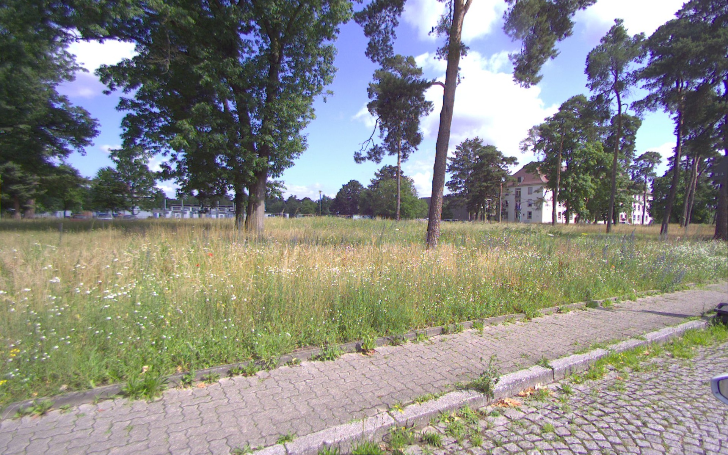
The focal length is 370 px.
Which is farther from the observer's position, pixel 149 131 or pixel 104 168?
pixel 104 168

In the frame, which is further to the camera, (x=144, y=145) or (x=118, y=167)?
(x=118, y=167)

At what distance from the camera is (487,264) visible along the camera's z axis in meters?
6.41

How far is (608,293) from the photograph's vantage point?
7.01m

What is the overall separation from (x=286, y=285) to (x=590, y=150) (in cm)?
6850

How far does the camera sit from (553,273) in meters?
7.41

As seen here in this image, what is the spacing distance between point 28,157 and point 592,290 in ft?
115

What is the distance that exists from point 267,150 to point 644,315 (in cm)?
2277

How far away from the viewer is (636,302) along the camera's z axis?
6702mm

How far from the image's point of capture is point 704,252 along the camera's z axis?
10188 mm

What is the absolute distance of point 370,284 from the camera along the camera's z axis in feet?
17.0

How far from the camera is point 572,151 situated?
202 feet

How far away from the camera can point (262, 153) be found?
2564cm

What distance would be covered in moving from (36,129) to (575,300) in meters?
32.8

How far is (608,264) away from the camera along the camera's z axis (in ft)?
26.0

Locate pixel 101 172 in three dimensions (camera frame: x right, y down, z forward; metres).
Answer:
(-47.89, -9.97, 67.37)

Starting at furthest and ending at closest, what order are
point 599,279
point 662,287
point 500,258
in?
point 662,287 → point 599,279 → point 500,258

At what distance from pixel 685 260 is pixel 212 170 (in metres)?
22.0

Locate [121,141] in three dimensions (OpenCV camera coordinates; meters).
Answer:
(-15.10, -5.25, 22.97)

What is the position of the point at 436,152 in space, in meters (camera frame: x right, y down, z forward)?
(2.90, -3.12, 15.55)

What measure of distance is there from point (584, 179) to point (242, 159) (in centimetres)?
5627

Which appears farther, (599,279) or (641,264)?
(641,264)

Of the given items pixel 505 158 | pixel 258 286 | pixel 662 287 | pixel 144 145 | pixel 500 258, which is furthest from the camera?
pixel 505 158
